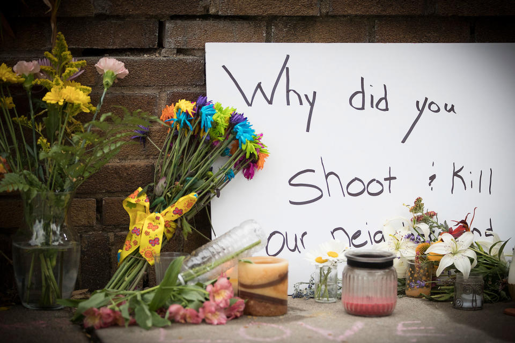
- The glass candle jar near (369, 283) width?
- 0.3 feet wide.
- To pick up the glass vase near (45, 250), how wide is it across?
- My estimate is 0.4 feet.
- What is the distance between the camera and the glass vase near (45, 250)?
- Around 4.1 feet.
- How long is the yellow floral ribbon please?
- 0.6 feet end to end.
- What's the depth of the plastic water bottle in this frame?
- Close to 4.1 feet.
